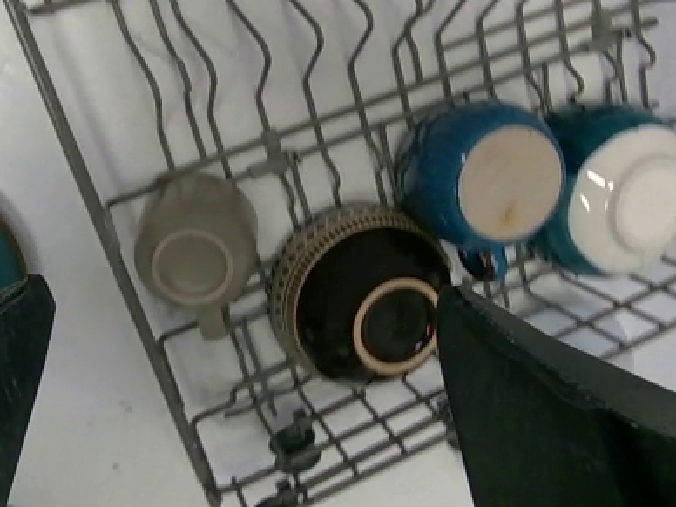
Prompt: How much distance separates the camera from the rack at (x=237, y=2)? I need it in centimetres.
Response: 35.6 centimetres

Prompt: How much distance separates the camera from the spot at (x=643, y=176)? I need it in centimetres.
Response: 40.7 centimetres

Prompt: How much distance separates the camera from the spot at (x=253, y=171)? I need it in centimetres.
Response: 38.2 centimetres

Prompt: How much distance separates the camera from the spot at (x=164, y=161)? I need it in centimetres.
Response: 36.6 centimetres

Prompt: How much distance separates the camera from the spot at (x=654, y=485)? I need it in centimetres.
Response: 6.9 centimetres

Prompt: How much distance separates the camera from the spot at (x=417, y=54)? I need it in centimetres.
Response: 40.4 centimetres

